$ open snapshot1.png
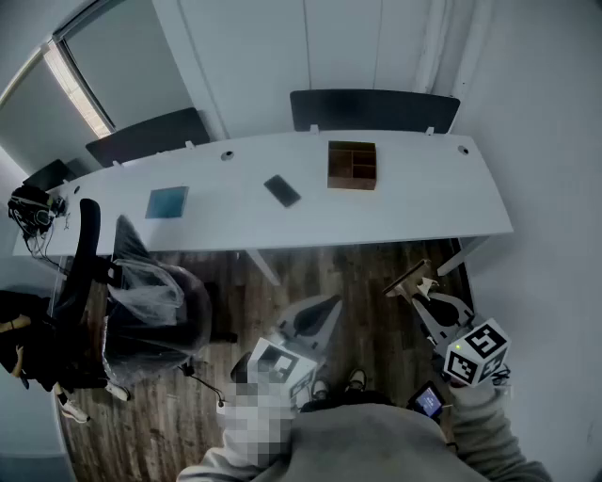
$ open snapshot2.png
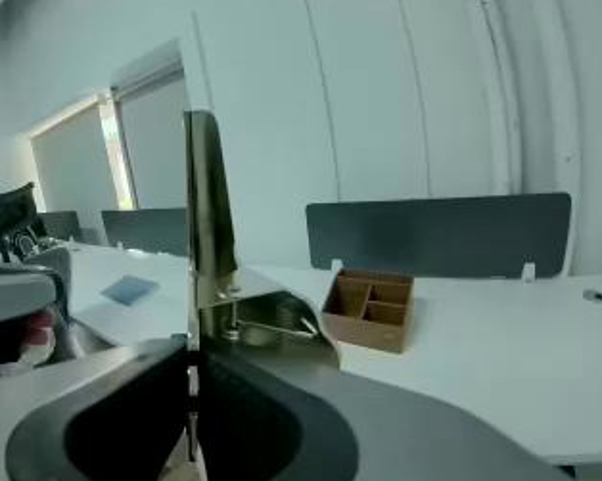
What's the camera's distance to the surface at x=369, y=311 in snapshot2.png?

From where the picture was taken, the surface at x=369, y=311 in snapshot2.png is about 0.722m away.

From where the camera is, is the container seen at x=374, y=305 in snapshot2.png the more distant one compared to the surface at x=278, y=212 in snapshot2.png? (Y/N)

N.

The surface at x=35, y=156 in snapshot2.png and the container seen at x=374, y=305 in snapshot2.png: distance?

From the surface at x=35, y=156 in snapshot2.png to the container seen at x=374, y=305 in snapshot2.png it is 2.914m.

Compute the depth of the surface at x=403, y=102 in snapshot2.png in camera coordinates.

The surface at x=403, y=102 in snapshot2.png lies at roughly 0.911m from the camera.

